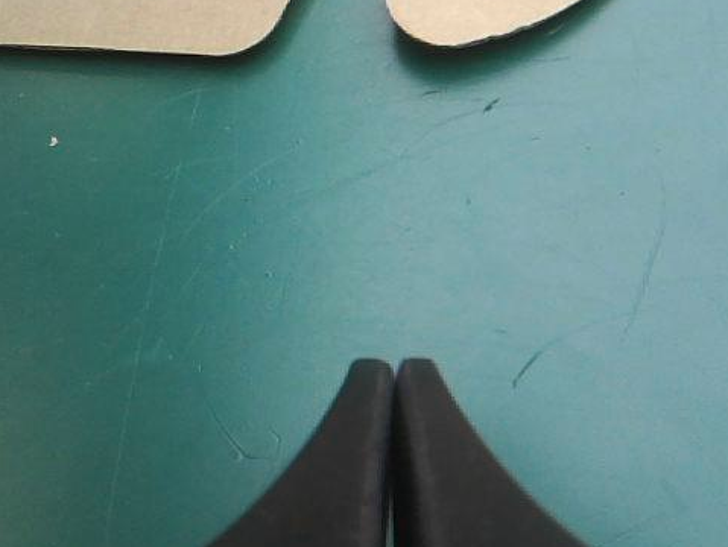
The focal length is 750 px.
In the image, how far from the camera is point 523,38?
22.7 centimetres

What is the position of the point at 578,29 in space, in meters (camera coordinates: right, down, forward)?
(0.066, -0.075, 0.225)

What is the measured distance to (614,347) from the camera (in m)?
0.202

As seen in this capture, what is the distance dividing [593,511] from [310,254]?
0.101m

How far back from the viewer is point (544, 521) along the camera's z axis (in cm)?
7.8

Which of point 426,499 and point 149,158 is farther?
point 149,158

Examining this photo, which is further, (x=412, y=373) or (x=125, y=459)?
(x=125, y=459)

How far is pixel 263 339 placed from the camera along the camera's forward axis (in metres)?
0.214

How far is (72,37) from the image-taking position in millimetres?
244

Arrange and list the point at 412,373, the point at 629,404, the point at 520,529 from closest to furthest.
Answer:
the point at 520,529 → the point at 412,373 → the point at 629,404

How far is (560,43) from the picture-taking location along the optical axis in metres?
0.224

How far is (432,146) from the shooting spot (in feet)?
0.727

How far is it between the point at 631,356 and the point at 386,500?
4.84 inches

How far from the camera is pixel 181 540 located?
0.205 metres

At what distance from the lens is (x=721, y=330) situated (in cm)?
19.9

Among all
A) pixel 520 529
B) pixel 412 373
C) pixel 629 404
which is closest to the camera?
pixel 520 529

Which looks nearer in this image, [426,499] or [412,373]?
[426,499]

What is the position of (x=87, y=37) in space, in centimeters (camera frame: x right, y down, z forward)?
(-9.0, -7.7, 24.3)

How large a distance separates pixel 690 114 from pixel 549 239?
0.184 feet

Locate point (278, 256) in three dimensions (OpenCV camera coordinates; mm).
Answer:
(-25, -5, 219)

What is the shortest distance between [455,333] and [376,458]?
120 millimetres

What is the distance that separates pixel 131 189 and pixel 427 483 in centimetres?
17.2
